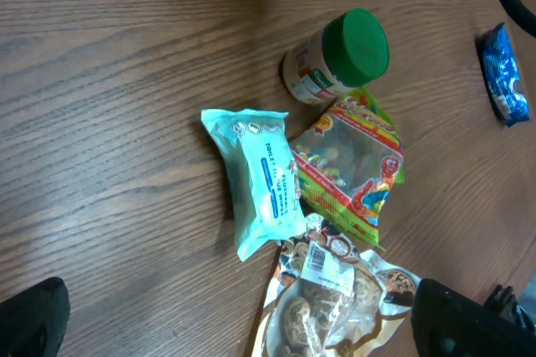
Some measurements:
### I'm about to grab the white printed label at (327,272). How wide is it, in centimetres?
roughly 3 cm

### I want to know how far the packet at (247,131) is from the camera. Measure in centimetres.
roughly 26 cm

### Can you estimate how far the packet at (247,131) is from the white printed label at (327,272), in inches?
roughly 6 in

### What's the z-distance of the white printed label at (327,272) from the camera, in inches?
roughly 12 in

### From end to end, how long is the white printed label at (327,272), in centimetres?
roughly 5 cm

